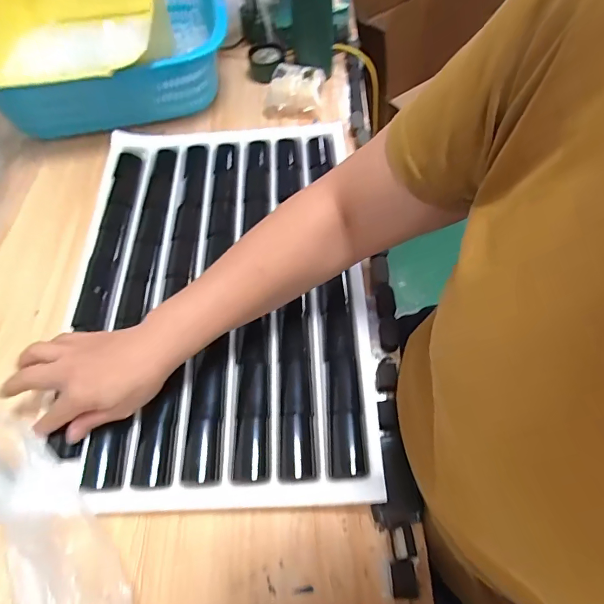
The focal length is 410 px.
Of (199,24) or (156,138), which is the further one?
(199,24)

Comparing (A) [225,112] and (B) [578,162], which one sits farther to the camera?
(A) [225,112]

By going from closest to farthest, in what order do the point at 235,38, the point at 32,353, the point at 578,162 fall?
the point at 578,162
the point at 32,353
the point at 235,38

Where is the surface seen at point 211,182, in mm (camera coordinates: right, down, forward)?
(-125, -163, 573)

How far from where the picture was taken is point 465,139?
0.251 meters

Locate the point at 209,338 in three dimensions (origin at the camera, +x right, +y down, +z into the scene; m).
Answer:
(-0.083, 0.033, 0.367)

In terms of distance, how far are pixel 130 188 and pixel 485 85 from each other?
19.54 inches

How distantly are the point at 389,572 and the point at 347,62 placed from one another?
74.5 cm

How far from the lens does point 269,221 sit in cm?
36.3

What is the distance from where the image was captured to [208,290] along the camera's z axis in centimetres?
36.0

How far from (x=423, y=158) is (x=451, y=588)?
0.374m

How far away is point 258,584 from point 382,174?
1.153 feet

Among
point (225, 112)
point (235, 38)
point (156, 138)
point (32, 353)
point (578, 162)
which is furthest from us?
point (235, 38)

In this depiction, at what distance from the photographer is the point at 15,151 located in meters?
0.627

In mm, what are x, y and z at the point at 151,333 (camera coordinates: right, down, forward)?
(-130, 28, 354)

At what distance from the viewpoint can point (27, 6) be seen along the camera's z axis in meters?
0.713

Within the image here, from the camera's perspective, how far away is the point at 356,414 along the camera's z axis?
394mm

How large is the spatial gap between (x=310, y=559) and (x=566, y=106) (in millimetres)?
368

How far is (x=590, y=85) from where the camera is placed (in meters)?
0.184

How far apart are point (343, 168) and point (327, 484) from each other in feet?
0.905

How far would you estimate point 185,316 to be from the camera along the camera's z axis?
35.7 cm

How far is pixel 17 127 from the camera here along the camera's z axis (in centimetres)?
66.2

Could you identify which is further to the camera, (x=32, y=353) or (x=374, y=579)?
(x=32, y=353)
